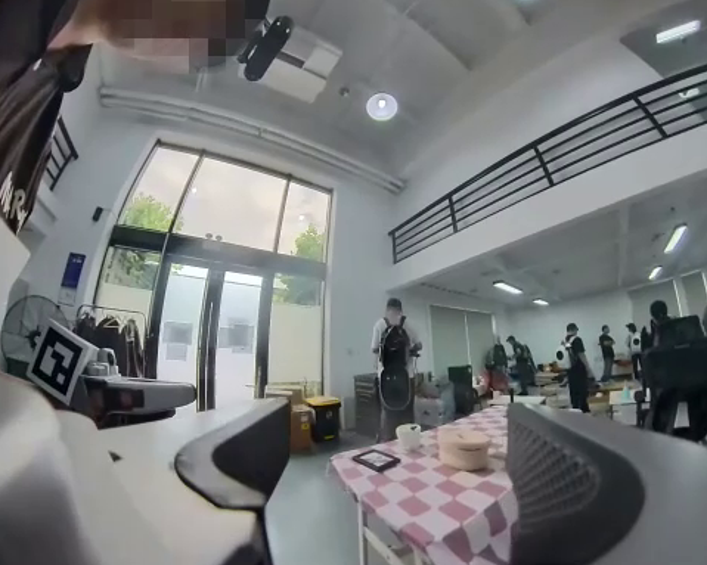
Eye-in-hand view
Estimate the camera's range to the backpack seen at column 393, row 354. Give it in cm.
240.9 cm.
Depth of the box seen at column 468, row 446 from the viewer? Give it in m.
0.524 m from the camera.
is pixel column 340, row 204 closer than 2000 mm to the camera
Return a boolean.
False
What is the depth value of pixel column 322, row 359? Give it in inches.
That's 141.3 in.
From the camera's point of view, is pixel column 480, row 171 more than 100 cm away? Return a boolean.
True
